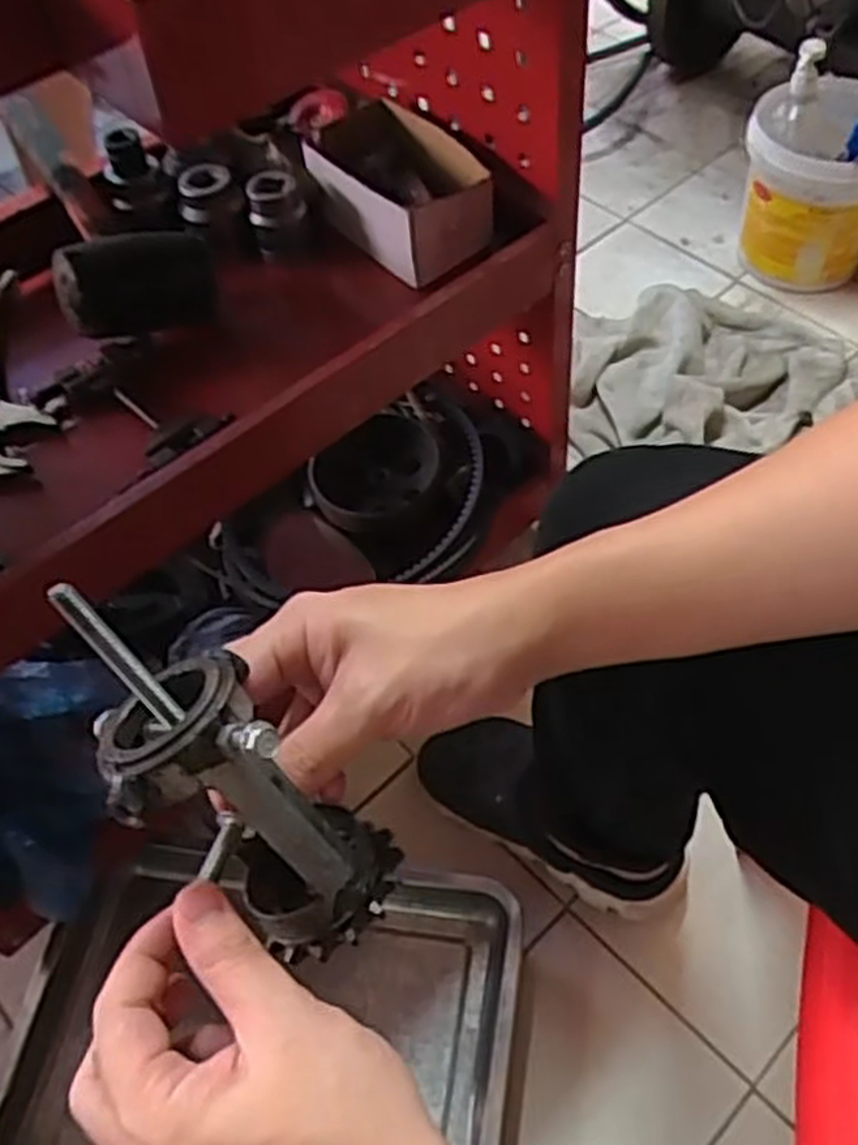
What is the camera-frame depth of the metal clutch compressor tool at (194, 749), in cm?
30.2
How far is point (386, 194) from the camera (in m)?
0.717
